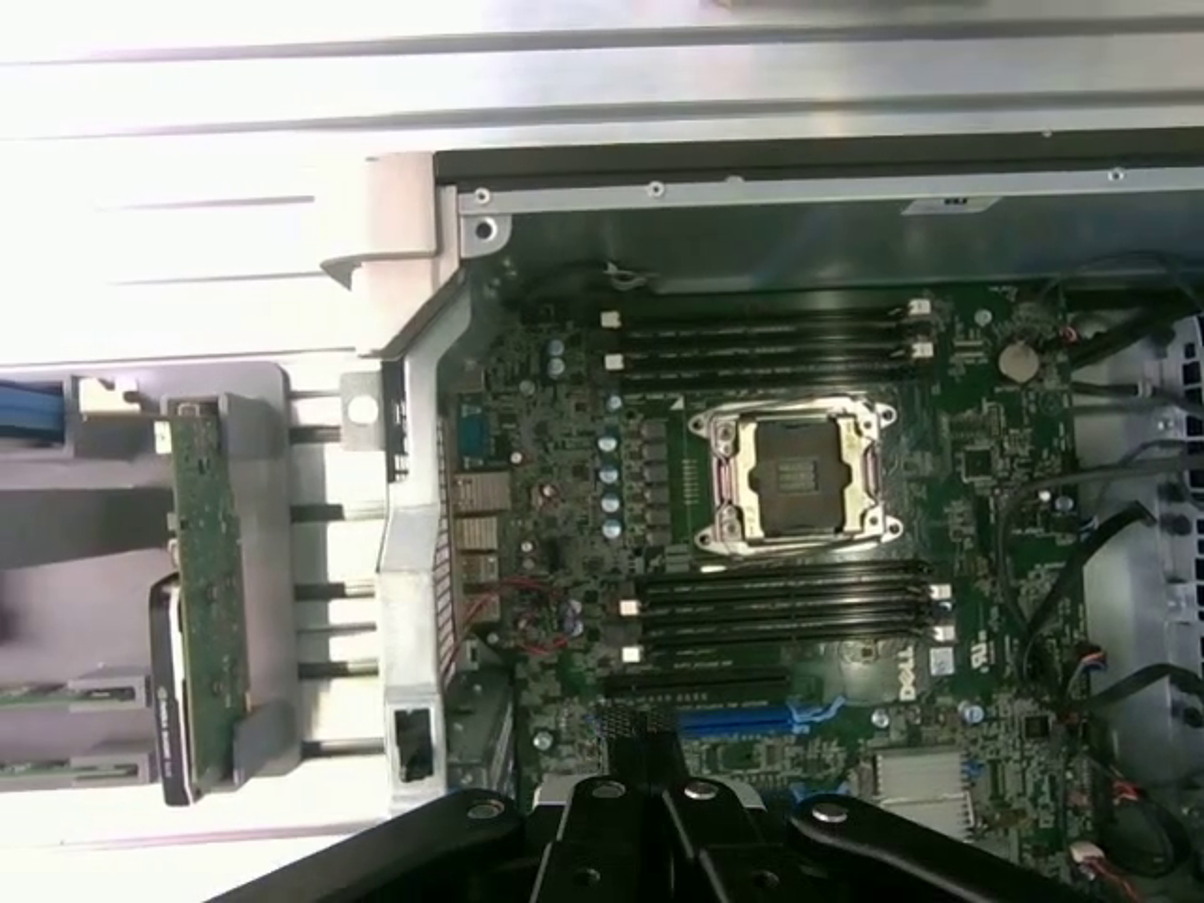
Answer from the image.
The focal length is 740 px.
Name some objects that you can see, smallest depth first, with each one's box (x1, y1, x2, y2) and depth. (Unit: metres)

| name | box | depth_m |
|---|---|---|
| black cable | [502, 258, 655, 307] | 0.313 |
| black cable | [1035, 248, 1204, 312] | 0.338 |
| black cable | [1018, 502, 1157, 681] | 0.344 |
| black cable | [995, 453, 1204, 636] | 0.353 |
| black cable | [1099, 796, 1193, 879] | 0.355 |
| green computer motherboard | [446, 286, 1091, 877] | 0.360 |
| silver CPU socket | [689, 395, 903, 557] | 0.360 |
| black cable | [1070, 662, 1204, 713] | 0.369 |
| black cable | [1067, 301, 1196, 371] | 0.376 |
| black cable | [1072, 382, 1204, 420] | 0.379 |

